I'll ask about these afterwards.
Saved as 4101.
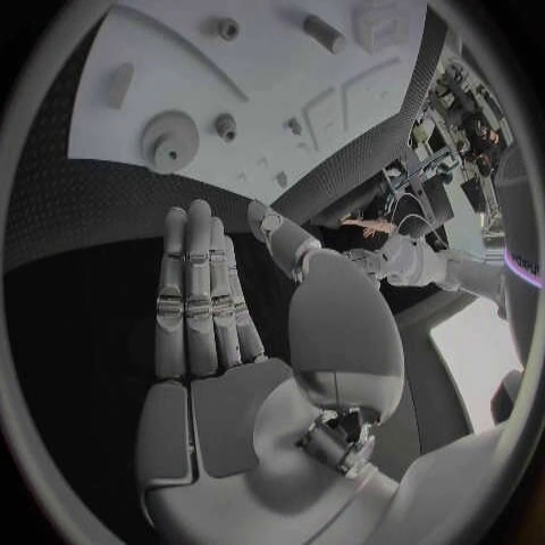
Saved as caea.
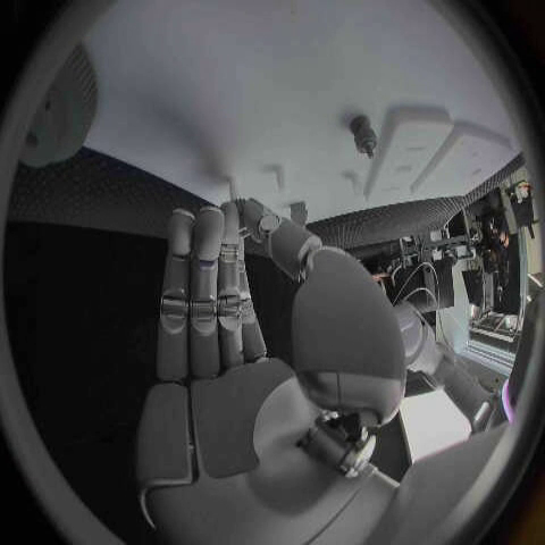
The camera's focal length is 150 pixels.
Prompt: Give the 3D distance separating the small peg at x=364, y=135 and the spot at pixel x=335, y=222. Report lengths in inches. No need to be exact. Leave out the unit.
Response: 8

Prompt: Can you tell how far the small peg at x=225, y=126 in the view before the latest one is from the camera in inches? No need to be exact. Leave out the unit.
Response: 5

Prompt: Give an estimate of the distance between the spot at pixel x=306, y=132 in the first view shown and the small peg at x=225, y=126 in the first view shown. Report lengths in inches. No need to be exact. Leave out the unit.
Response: 5

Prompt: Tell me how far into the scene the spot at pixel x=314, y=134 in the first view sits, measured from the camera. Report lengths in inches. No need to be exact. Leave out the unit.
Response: 8

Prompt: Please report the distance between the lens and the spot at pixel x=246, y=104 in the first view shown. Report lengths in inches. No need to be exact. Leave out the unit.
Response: 5

